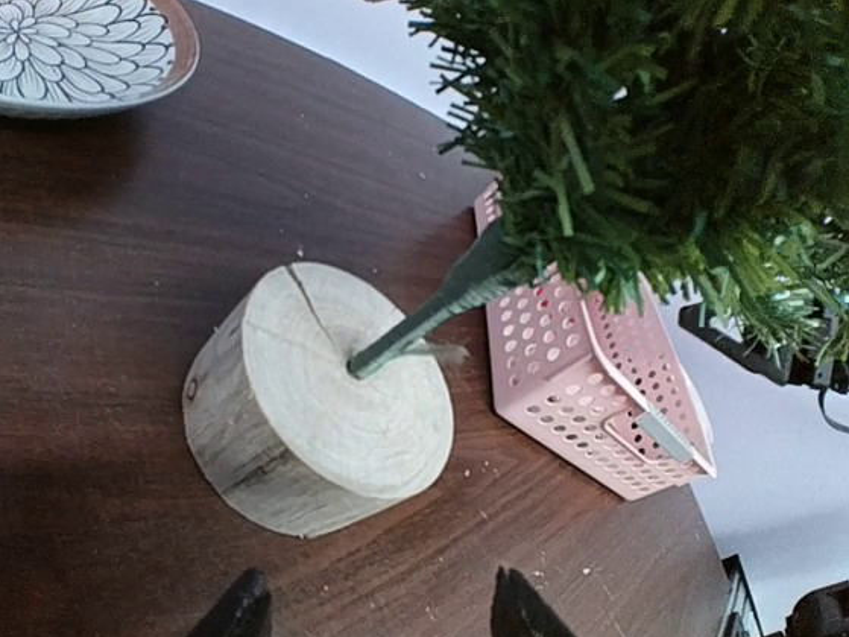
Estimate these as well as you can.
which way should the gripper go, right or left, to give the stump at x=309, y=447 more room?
Right
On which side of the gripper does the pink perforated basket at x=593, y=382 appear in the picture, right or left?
Right
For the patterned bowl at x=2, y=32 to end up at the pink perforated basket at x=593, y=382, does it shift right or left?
Right
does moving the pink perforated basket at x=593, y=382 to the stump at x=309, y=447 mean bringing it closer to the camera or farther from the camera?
Closer
